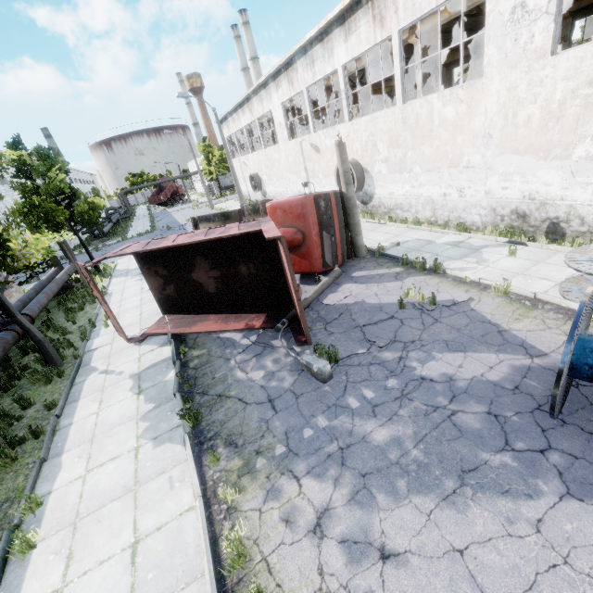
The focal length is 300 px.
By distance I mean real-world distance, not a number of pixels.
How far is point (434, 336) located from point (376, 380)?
2.00 m

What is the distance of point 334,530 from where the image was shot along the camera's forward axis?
4141 millimetres

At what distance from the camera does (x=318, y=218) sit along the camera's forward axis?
11.9 metres

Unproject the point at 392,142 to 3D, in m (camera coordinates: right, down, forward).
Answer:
(4.72, -7.59, 14.58)

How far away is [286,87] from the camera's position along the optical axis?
21.0 m

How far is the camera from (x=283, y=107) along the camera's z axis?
2266 cm

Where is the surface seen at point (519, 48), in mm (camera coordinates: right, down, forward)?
(6735, -7491, 8961)

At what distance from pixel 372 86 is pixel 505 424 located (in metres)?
43.4

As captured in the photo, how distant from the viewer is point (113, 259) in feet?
83.5

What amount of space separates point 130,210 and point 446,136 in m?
56.1

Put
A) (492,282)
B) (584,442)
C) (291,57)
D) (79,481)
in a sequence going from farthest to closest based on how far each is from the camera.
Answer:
1. (291,57)
2. (492,282)
3. (79,481)
4. (584,442)

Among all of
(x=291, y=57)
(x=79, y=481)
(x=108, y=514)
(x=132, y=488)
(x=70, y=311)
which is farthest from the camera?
(x=291, y=57)

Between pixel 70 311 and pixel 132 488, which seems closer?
pixel 132 488

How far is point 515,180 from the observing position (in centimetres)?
1043

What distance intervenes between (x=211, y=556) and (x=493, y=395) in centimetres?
531

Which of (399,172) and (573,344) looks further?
(399,172)

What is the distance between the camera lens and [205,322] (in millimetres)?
10469

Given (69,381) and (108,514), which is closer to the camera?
(108,514)

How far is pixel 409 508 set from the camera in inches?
164

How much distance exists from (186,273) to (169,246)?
7.12 ft

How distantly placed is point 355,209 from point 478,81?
583 cm

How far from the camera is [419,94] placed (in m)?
15.5

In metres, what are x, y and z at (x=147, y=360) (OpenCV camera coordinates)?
(-4.68, 2.03, 9.34)
